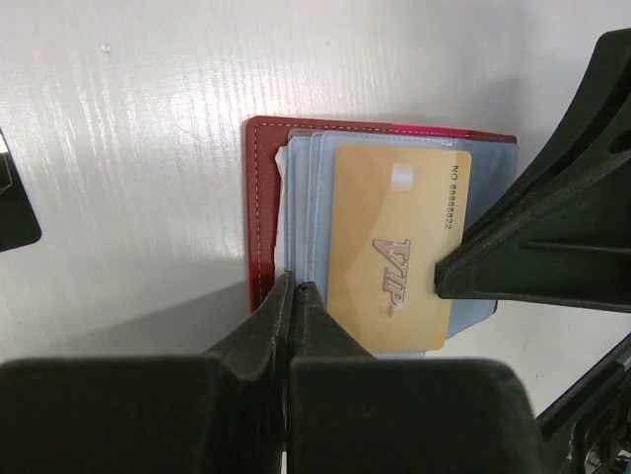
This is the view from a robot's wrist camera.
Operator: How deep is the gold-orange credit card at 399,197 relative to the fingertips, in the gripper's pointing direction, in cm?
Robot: 2.5 cm.
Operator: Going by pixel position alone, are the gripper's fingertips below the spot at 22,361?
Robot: No.
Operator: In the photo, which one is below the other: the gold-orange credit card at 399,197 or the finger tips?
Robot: The finger tips.
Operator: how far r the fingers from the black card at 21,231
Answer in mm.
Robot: 90 mm.
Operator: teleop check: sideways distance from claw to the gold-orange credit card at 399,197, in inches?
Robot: 1.5 in to the right.
